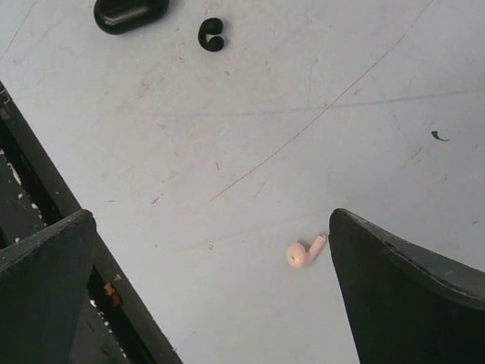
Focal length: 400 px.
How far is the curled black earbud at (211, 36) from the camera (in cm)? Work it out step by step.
True span: about 2.6 cm
Endpoints: (211, 18), (211, 51)
Span in the image = 51 - 18 = 33 px
Distance from the camera = focal length * true span / span in the image = 400 * 2.6 / 33 = 31.5 cm
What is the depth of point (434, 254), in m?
0.10
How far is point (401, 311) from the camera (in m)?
0.09
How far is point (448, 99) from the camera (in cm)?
27.8
